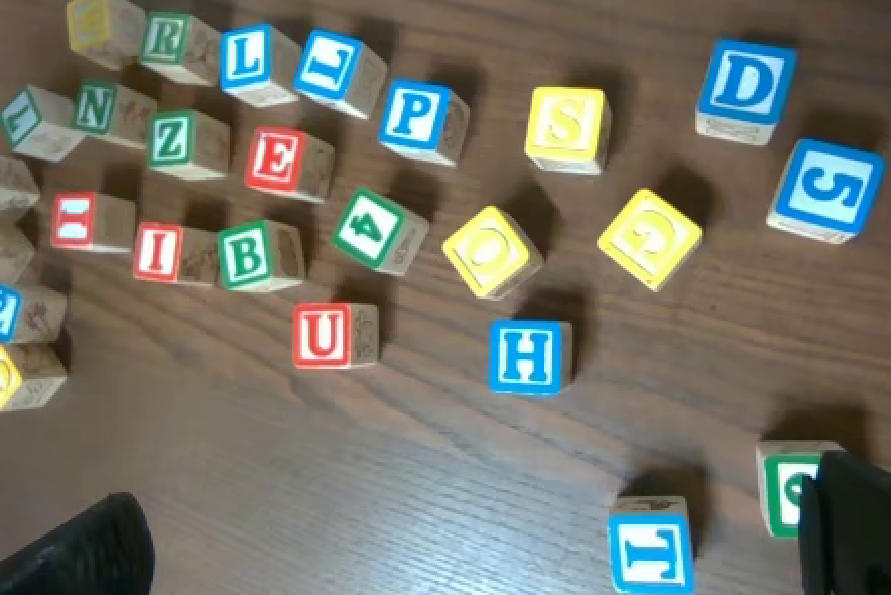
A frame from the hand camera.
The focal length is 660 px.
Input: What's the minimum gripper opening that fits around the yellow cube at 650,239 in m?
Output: 0.031
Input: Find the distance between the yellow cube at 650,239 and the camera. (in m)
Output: 0.259
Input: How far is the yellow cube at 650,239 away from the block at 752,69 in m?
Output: 0.075
